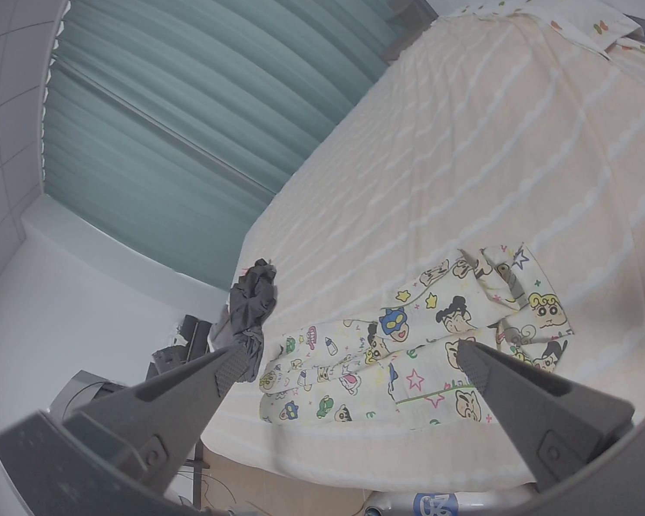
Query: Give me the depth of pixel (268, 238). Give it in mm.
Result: 1206 millimeters
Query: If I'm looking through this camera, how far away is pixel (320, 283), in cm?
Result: 58.8 centimeters
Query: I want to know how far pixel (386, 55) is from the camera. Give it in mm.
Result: 1056 millimeters
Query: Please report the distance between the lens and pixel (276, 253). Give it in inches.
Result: 39.2 inches
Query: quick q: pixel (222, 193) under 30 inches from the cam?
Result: nope
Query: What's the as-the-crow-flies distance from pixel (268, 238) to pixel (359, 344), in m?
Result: 0.935 meters
